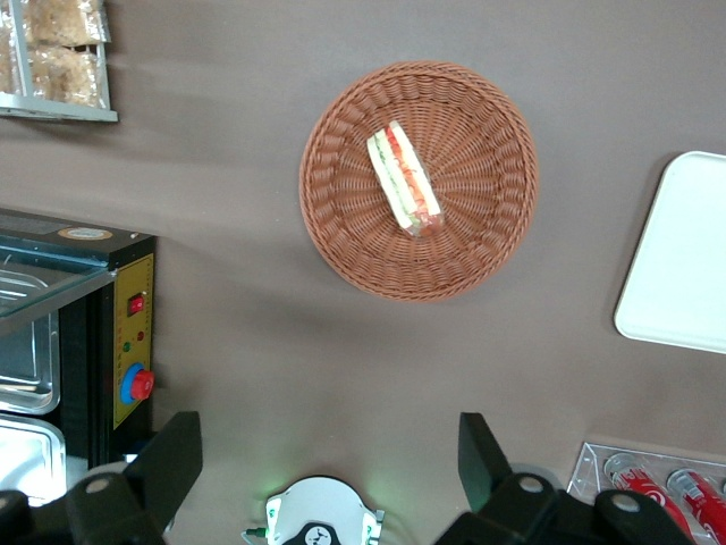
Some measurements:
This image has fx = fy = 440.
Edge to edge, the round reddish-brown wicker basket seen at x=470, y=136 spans 11.4 inches.
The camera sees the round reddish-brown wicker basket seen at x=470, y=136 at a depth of 22.2 inches.
